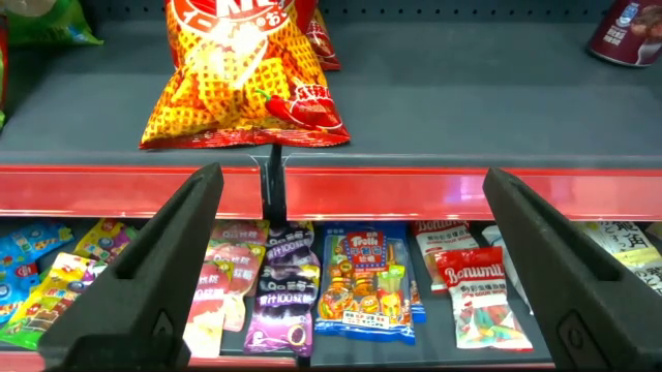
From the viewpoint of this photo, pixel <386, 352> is 51.2 cm away.
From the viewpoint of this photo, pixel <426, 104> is 30.2 cm away.
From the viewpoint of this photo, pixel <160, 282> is 7.5 cm away.
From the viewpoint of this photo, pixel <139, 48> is 36.3 cm away.
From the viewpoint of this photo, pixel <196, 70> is 21.8 cm away.
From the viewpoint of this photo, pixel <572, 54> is 38.3 cm away.
